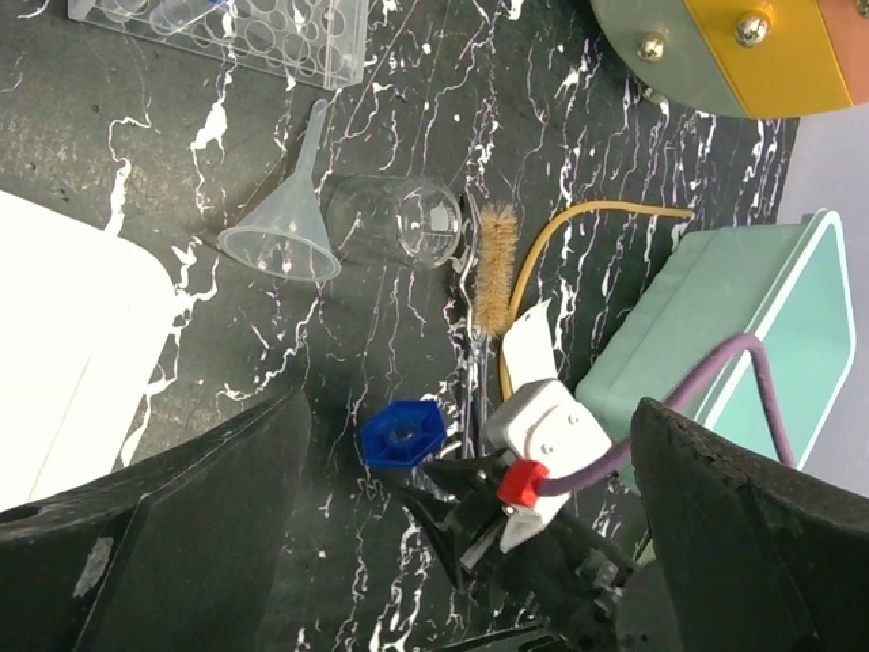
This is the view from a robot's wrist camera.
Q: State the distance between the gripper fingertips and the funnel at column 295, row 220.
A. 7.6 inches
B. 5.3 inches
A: A
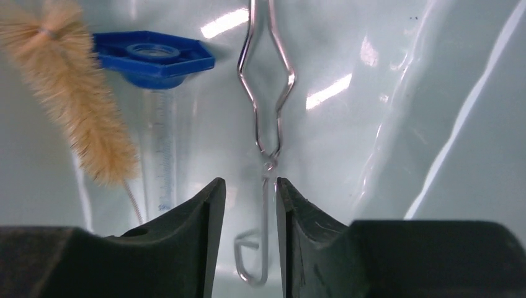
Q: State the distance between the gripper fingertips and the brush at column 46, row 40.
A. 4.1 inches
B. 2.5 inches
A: A
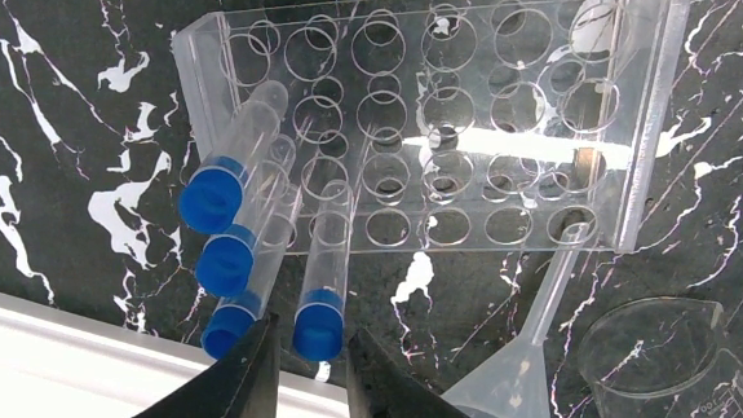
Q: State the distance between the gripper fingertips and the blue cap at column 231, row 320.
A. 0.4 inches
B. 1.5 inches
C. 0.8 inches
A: C
